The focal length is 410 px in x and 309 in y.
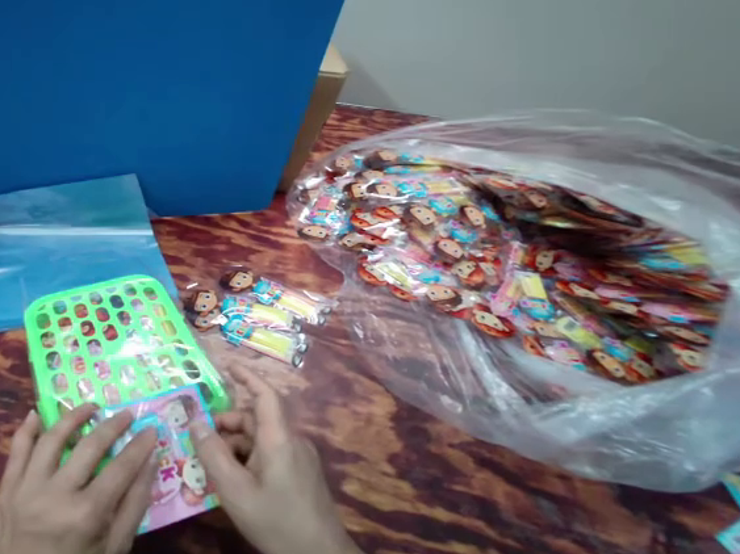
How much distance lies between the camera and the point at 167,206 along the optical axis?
58.1 cm

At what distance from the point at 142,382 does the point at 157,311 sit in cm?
8.7

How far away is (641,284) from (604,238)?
0.089 meters

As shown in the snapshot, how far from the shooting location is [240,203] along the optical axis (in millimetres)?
634

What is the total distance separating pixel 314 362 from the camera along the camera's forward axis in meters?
0.523

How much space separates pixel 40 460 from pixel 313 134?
0.580 metres

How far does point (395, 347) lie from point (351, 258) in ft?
0.577

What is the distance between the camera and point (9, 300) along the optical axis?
1.312ft

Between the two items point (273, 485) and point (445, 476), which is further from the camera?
point (445, 476)

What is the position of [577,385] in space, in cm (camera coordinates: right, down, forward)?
(19.6, 14.3, 60.1)

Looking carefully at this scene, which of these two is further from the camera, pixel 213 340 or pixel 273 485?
pixel 213 340

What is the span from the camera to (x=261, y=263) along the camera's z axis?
0.598 meters

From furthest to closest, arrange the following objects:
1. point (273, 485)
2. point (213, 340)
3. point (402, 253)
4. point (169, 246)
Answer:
point (402, 253), point (169, 246), point (213, 340), point (273, 485)

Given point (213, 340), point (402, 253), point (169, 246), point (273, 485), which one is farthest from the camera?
point (402, 253)

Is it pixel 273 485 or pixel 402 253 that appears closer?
pixel 273 485

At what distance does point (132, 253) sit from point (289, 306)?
9.30 inches

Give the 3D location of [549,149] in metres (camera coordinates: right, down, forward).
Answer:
(0.263, -0.269, 0.768)

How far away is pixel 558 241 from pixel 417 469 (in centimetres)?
47.7

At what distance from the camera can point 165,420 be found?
12.60 inches

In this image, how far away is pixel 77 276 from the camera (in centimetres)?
46.0

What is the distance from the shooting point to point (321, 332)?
1.813ft

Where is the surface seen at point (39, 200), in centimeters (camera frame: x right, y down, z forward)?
(-43.8, -12.7, 45.1)

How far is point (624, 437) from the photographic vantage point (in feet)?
1.695
